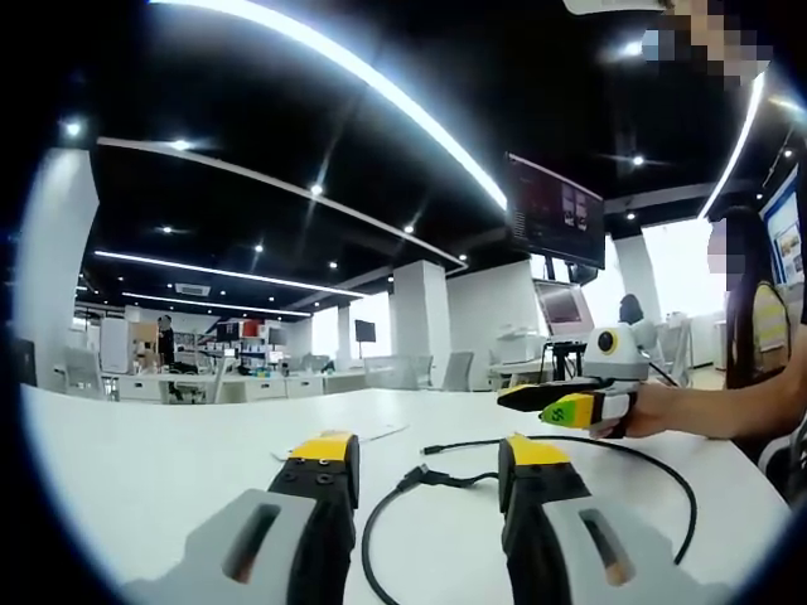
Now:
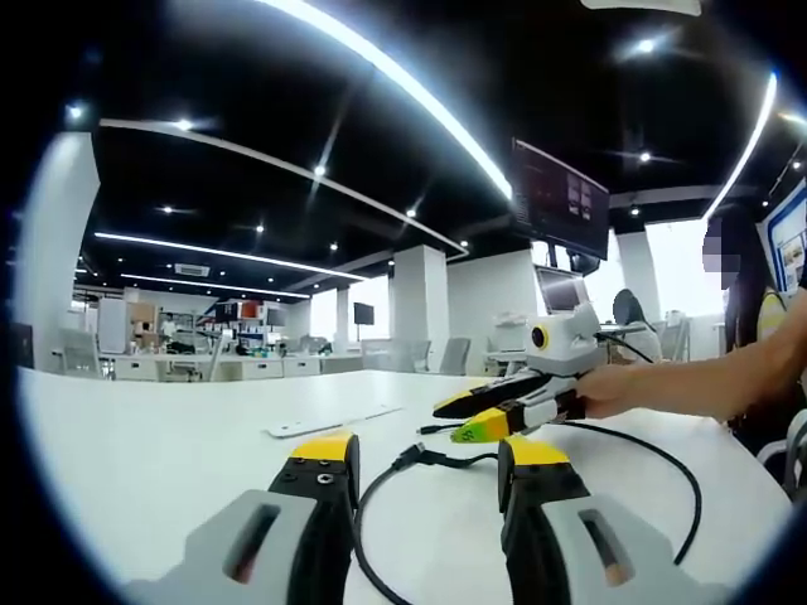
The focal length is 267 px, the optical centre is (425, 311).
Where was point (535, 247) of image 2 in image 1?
[533, 259]
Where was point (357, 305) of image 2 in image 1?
[358, 322]
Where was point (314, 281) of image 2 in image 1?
[315, 299]
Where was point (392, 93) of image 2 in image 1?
[386, 110]
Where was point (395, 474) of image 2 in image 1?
[399, 495]
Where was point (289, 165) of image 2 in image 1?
[286, 184]
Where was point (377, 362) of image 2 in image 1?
[380, 379]
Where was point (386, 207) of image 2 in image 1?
[383, 224]
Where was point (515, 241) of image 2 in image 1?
[512, 254]
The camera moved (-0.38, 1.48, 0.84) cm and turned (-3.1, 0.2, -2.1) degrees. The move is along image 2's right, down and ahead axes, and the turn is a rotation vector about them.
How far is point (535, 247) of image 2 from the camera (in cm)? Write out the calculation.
Same point in image 1: (533, 259)
Lens distortion: too large to triangulate
Estimated depth ~ 456.5 cm
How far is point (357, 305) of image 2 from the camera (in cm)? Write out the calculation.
Same point in image 1: (358, 322)
Lens distortion: small
Corrected for the turn = (358, 322) rotated by (3.1, -0.2, 2.1) degrees = (357, 305)
Parallax in x = 357 - 357 = 0 px, too small to triangulate
Estimated depth ~ 398.9 cm
